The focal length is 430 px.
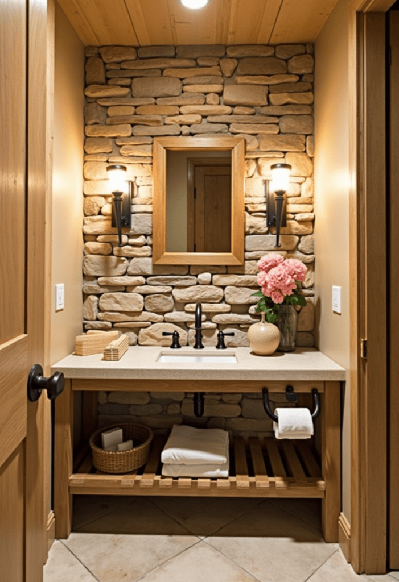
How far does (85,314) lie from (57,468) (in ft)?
2.89

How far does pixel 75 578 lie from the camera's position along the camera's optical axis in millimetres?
1744

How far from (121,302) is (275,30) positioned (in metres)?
1.73

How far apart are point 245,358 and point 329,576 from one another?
98 centimetres

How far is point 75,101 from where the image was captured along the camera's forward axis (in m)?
2.36

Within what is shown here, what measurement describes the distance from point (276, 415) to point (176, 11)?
79.6 inches

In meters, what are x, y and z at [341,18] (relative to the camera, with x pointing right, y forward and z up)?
(0.66, 1.99, 1.26)

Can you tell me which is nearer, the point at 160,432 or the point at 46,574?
the point at 46,574

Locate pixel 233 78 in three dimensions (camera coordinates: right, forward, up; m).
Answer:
(0.20, 2.52, 1.24)

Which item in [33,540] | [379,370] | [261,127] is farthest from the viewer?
[261,127]

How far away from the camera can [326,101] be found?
7.29 feet

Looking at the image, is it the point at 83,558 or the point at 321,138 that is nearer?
the point at 83,558

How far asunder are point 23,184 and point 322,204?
177 cm

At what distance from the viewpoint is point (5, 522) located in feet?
2.78

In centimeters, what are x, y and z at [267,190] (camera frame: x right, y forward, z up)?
(39, 249, 58)

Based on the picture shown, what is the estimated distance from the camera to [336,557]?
1876 mm

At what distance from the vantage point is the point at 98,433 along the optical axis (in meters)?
2.33

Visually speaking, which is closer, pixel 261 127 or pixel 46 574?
pixel 46 574

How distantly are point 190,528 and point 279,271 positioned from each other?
4.40 ft

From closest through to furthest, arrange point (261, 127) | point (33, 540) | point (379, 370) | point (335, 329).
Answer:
point (33, 540), point (379, 370), point (335, 329), point (261, 127)

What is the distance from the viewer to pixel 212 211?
248 centimetres

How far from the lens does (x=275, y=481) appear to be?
2021 millimetres

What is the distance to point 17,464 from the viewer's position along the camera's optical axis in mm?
914
